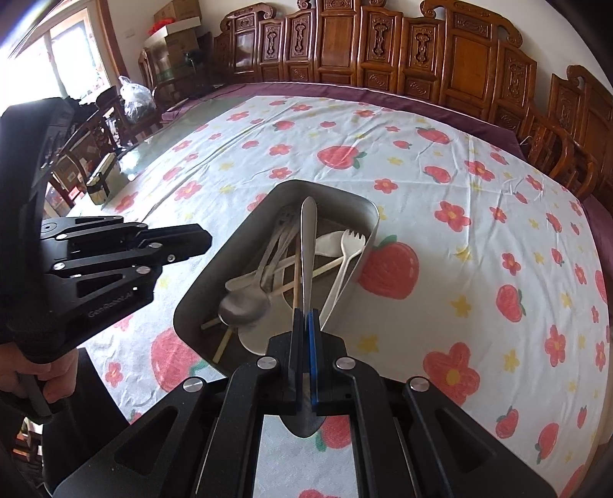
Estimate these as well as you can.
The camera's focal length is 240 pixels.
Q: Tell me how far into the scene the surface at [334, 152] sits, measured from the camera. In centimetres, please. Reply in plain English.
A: It's roughly 38.7 centimeters from the lens.
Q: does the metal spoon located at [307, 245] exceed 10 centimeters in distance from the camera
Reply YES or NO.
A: YES
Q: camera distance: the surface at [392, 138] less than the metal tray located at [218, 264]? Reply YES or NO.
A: NO
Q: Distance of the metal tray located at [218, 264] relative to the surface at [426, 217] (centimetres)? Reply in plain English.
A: That's roughly 26.1 centimeters.
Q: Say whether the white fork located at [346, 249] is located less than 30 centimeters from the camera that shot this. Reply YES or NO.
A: YES
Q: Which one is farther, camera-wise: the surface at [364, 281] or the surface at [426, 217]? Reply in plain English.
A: I'd go with the surface at [426, 217].
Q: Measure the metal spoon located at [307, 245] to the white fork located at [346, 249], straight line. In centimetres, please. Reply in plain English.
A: I get 9.7 centimeters.
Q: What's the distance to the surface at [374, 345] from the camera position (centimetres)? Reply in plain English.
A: Close to 20.2 centimeters.
